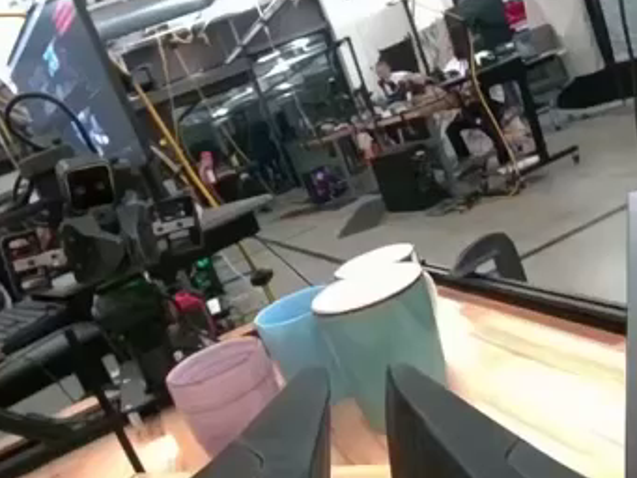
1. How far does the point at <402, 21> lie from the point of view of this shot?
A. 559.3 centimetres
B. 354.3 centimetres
A. 559.3 centimetres
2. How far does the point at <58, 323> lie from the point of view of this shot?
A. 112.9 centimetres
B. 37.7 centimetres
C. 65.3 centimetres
A. 112.9 centimetres
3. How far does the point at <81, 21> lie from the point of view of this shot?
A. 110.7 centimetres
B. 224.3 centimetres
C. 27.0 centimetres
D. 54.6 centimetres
A. 110.7 centimetres
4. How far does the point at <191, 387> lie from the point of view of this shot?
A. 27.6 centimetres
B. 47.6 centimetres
B. 47.6 centimetres
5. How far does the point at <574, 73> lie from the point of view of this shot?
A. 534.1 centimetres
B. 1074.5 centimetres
A. 534.1 centimetres
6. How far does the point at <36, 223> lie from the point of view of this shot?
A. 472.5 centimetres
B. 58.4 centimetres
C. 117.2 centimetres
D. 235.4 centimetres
B. 58.4 centimetres
